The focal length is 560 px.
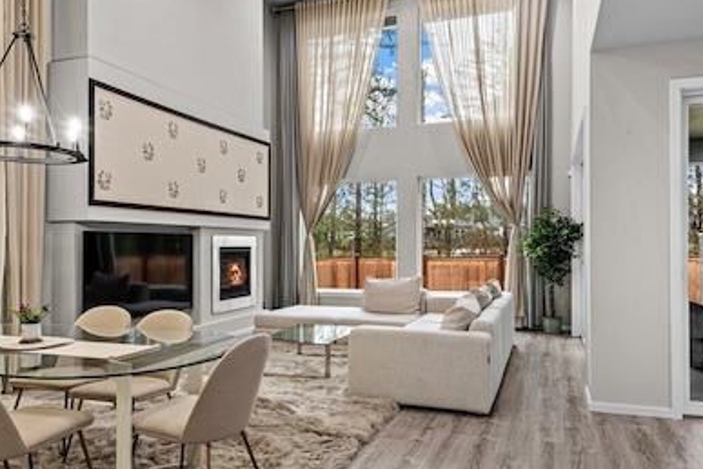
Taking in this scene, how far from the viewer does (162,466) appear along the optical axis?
9.01ft

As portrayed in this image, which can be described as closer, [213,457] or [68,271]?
[213,457]

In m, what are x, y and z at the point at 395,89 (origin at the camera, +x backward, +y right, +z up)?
(-7.74, 0.61, 2.01)

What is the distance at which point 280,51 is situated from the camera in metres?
8.17

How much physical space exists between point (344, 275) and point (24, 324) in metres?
5.15

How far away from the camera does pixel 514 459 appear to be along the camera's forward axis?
2.98m

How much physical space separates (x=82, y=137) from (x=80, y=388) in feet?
7.25

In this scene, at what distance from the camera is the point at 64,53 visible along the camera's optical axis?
452 centimetres

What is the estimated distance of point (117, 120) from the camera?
185 inches

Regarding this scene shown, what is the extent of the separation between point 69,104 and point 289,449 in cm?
323

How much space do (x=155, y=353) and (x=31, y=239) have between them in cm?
247

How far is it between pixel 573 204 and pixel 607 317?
3021 millimetres

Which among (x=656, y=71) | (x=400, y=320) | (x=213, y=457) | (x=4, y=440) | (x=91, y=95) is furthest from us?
(x=400, y=320)

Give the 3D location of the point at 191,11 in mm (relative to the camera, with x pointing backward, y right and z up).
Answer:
(-5696, -1620, 2268)

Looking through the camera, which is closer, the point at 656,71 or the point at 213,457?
the point at 213,457

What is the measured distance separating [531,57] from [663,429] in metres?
4.80

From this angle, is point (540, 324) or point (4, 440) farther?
point (540, 324)

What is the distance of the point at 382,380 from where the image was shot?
3.95 metres

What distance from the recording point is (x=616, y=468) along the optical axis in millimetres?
2848

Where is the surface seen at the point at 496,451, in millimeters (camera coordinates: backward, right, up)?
(-3082, 794, -1177)

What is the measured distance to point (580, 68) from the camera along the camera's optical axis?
4.83 m

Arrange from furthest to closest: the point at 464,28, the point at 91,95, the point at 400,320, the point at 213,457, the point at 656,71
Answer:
the point at 464,28 → the point at 400,320 → the point at 91,95 → the point at 656,71 → the point at 213,457

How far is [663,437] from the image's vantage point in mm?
3289
